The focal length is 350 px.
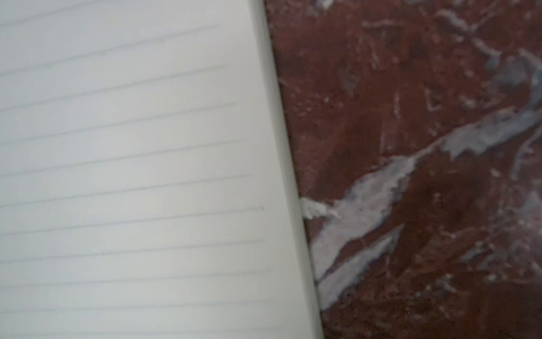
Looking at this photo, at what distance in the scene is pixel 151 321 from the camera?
11.1cm

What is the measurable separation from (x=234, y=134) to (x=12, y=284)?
8.7 centimetres

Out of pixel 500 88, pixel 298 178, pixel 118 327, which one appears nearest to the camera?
pixel 500 88

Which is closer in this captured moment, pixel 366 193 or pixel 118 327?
pixel 366 193

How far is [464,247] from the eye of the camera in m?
0.078

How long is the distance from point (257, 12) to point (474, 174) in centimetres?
6.0

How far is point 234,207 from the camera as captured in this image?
3.73 inches

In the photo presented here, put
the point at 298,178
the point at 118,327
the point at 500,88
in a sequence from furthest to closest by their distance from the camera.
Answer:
the point at 118,327, the point at 298,178, the point at 500,88

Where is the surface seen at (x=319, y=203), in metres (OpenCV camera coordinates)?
(0.013, 0.008, 0.088)

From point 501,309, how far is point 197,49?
0.094 meters

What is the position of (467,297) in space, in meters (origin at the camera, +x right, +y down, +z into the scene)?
(0.049, 0.030, 0.081)

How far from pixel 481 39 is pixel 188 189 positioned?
0.252 ft

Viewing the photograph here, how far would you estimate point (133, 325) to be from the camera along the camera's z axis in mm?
113

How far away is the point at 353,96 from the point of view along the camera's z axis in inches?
3.12

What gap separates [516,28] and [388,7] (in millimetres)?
27

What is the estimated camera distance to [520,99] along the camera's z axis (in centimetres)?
6.7

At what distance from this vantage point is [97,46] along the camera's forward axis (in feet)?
0.314

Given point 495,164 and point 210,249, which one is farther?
point 210,249

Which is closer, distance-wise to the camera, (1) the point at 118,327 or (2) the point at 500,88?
(2) the point at 500,88

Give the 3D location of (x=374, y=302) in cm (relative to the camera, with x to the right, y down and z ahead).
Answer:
(2.8, 3.3, 9.0)

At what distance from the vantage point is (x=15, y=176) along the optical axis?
11.4 centimetres

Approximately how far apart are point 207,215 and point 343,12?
58 mm

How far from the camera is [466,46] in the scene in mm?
69
